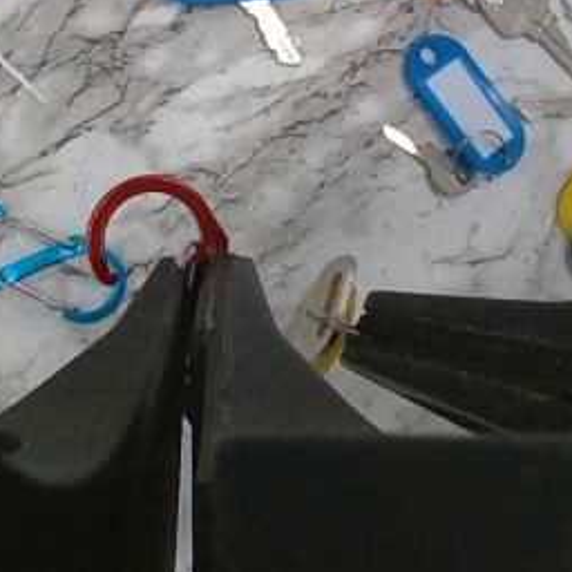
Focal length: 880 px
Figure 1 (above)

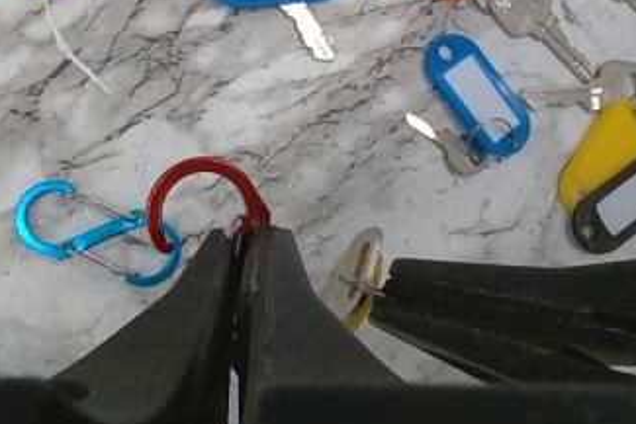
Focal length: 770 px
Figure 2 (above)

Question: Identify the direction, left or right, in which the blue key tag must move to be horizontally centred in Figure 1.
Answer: Left.

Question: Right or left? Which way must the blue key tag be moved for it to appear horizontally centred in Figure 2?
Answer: Left.

